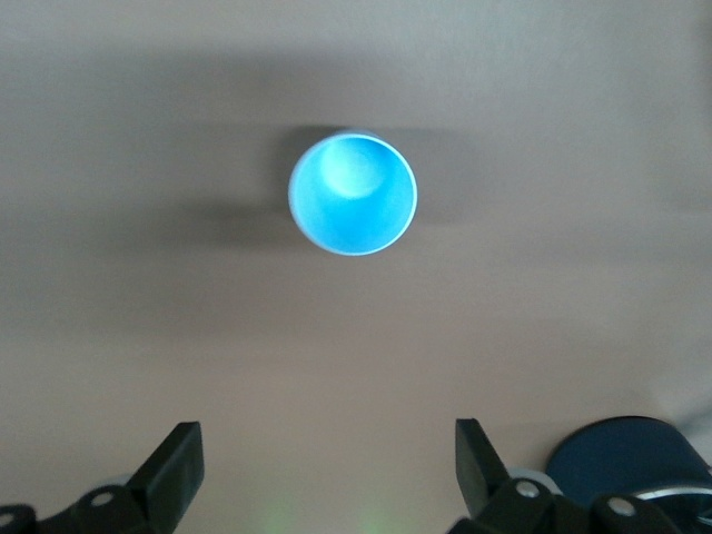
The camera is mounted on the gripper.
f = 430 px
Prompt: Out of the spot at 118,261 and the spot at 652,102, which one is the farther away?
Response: the spot at 118,261

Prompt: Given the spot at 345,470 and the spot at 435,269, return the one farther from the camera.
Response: the spot at 345,470

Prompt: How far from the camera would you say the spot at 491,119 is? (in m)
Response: ~0.315 m

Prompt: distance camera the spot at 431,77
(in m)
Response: ~0.302 m

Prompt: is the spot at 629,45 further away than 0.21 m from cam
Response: yes

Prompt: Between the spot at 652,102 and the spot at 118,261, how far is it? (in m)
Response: ~0.442 m

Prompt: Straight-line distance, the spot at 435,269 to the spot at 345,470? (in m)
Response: ~0.277 m

